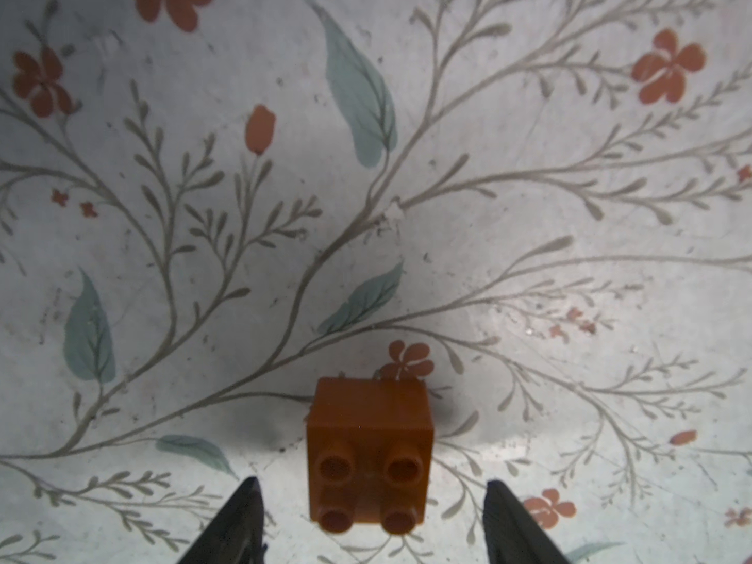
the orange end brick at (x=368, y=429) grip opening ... 3.0 centimetres.
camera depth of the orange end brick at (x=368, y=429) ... 8.3 centimetres.
